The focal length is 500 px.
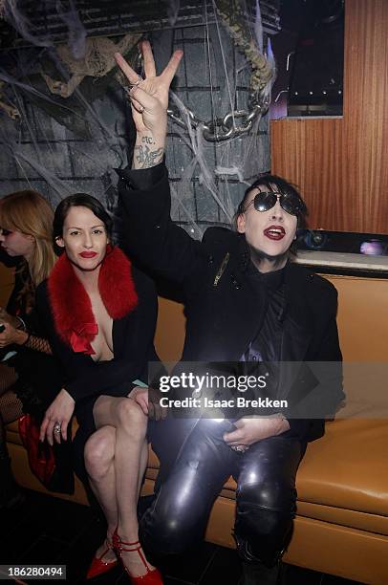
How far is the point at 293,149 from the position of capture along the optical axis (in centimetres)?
280

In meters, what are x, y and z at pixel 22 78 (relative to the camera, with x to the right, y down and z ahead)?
(-1.05, -1.31, 3.09)

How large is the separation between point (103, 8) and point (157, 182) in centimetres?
146

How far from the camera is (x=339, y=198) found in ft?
9.11

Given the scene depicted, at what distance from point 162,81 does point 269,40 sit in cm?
110

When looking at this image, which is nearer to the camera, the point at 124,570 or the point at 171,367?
the point at 124,570

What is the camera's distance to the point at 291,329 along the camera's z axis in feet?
6.64

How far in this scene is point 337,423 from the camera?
2.25 m

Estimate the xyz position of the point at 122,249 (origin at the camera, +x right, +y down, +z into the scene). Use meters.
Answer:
(-0.44, -0.27, 3.08)

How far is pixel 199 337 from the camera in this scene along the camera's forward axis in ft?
6.95

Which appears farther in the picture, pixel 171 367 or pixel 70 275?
pixel 171 367

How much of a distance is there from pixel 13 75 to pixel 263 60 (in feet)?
5.12

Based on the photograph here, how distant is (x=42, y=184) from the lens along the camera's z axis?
3.28 metres

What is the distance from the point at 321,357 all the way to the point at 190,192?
127 centimetres

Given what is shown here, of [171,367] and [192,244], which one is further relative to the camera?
[171,367]

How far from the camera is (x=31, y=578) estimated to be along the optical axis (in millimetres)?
2129

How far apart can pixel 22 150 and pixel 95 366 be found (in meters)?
1.75

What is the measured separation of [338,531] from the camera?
6.26 feet

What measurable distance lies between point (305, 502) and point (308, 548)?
9.3 inches

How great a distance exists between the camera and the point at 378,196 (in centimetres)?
268

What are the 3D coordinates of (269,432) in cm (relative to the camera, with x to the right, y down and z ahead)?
(29, 53, 192)
